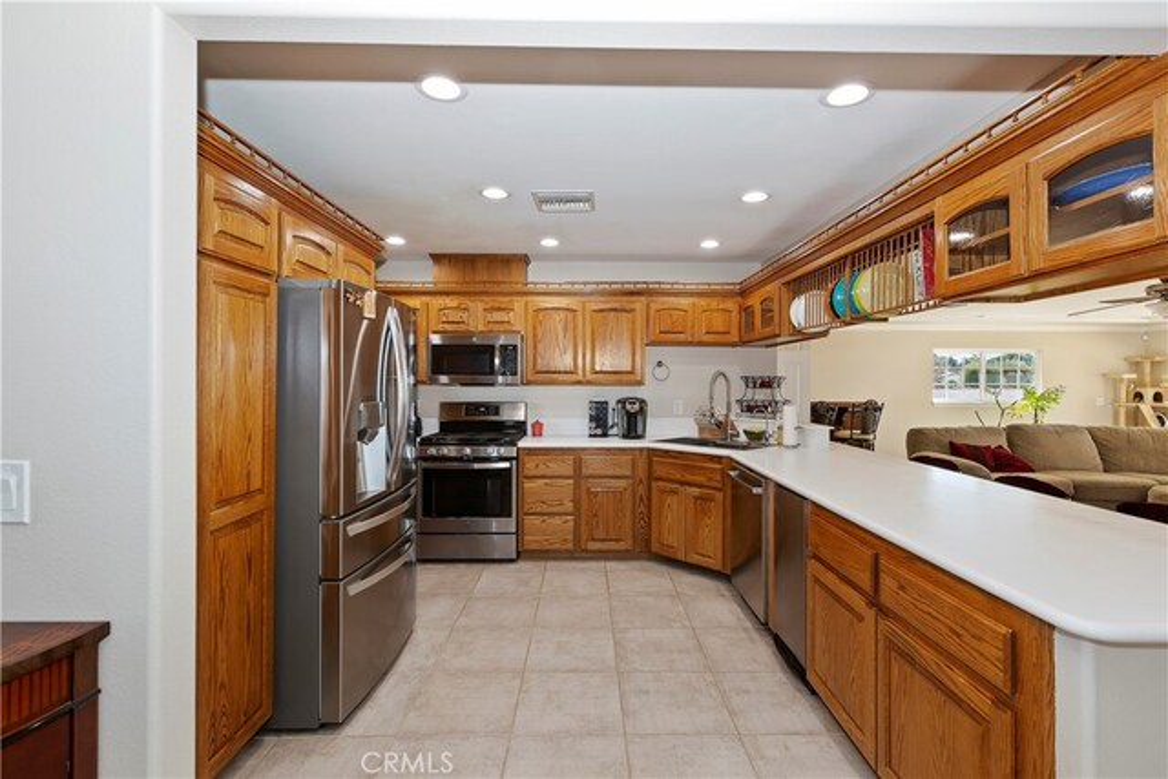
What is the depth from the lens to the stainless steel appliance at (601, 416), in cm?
458.2
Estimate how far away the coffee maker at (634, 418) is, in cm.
449.6
